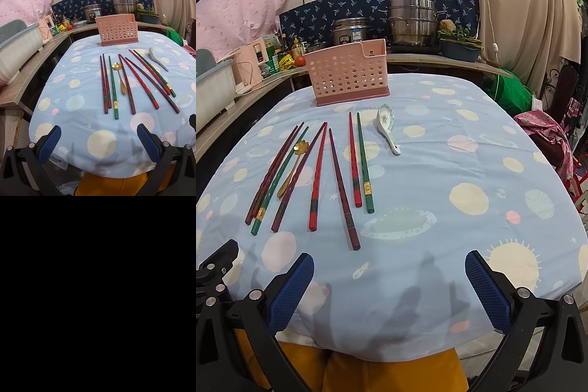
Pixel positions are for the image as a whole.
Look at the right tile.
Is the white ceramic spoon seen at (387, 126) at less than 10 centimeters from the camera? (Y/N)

N

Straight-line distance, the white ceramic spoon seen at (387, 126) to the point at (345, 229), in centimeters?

18.6 centimeters

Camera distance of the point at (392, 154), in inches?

10.0 inches

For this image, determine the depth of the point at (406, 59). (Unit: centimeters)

66.8 centimeters

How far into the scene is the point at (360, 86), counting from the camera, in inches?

14.8 inches

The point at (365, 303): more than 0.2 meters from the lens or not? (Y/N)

N

